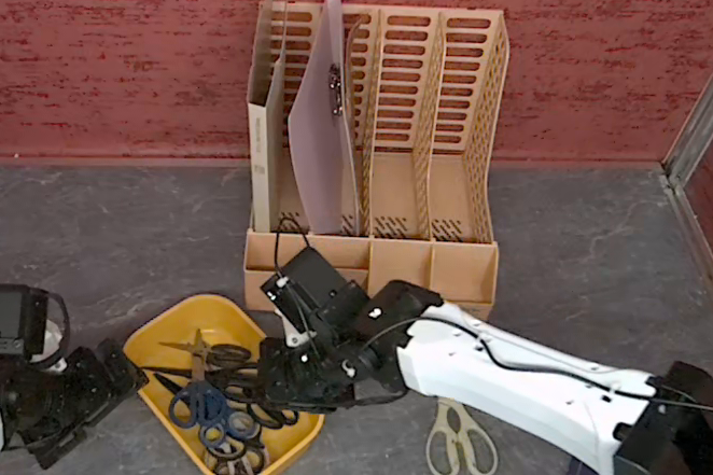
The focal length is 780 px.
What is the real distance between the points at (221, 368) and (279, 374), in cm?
22.6
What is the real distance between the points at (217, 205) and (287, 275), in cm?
51.2
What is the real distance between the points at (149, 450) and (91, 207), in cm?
41.1
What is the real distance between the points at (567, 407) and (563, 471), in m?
0.462
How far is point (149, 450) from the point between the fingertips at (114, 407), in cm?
9.6
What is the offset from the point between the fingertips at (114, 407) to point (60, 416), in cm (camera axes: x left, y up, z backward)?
2.5, 2.0, 12.7
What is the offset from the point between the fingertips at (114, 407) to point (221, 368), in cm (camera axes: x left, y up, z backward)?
-11.1, 2.4, -11.6
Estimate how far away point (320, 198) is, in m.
1.094
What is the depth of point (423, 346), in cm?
59.5
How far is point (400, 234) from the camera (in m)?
1.146
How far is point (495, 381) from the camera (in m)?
0.553
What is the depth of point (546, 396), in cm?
52.9
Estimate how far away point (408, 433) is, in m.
0.952
